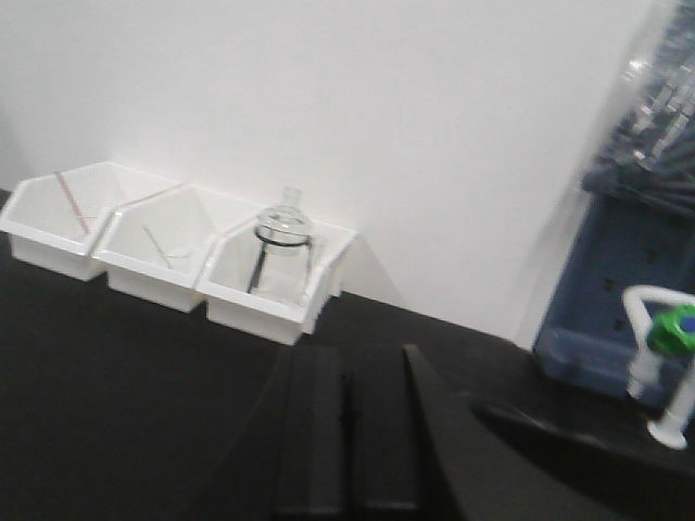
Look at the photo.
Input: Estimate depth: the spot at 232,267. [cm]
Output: 76 centimeters
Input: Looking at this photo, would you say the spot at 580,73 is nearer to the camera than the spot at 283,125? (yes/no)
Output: yes
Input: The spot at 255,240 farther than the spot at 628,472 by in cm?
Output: 18 centimeters
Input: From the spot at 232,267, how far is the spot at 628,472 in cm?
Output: 56 centimeters
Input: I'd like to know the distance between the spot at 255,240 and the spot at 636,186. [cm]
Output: 52 centimeters
